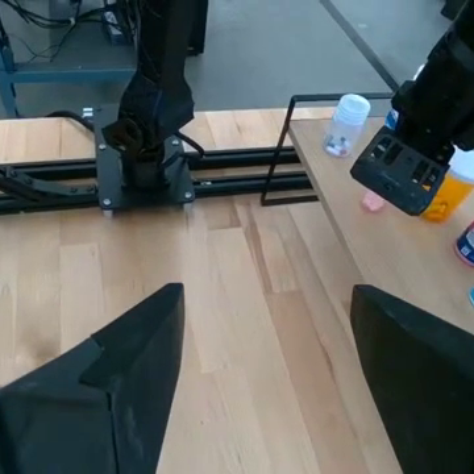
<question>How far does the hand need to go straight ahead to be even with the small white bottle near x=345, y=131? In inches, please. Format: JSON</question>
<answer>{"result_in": 14.5}</answer>
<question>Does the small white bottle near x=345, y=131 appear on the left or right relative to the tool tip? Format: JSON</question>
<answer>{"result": "right"}</answer>
